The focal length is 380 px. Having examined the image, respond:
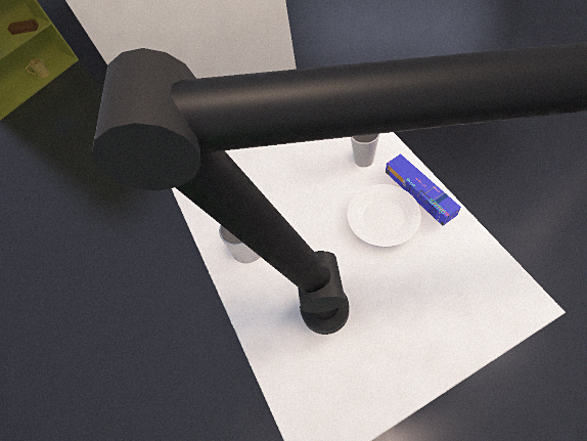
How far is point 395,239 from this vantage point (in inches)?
31.97

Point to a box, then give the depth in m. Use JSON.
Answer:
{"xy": [422, 189], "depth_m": 0.838}

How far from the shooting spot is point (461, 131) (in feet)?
5.71

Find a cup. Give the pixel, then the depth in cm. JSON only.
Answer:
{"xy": [364, 149], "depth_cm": 86.9}

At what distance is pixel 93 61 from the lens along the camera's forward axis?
239.5cm

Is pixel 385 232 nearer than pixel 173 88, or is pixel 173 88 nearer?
pixel 173 88

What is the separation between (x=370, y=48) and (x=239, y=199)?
2038 millimetres

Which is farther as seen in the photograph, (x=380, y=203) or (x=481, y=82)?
(x=380, y=203)

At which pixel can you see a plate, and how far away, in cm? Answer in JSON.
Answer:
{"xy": [384, 215], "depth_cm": 85.7}

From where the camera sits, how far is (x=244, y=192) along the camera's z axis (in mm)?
375

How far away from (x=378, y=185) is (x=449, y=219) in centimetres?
17.3

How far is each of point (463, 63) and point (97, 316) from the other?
5.266 ft

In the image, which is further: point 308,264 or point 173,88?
point 308,264

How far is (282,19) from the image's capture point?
4.229 ft

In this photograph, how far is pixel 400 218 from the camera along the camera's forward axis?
847mm

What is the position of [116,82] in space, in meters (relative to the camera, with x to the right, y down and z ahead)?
(-0.126, -0.098, 0.277)

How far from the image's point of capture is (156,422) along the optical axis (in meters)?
1.30

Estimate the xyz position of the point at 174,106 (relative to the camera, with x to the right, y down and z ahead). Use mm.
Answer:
(-84, -80, 275)

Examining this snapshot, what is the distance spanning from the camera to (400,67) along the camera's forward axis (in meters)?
0.29

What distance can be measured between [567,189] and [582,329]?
1.895 feet
